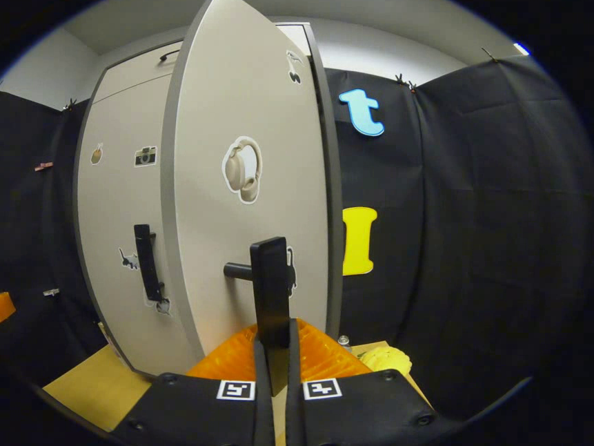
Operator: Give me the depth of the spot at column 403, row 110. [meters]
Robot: 0.640m
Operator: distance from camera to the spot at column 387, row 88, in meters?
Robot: 0.629m
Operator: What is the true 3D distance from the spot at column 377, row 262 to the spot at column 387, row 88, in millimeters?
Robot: 706mm
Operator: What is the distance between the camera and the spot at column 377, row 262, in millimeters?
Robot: 667mm
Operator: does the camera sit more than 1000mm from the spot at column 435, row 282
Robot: No
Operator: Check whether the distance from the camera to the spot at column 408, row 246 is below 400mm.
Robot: No
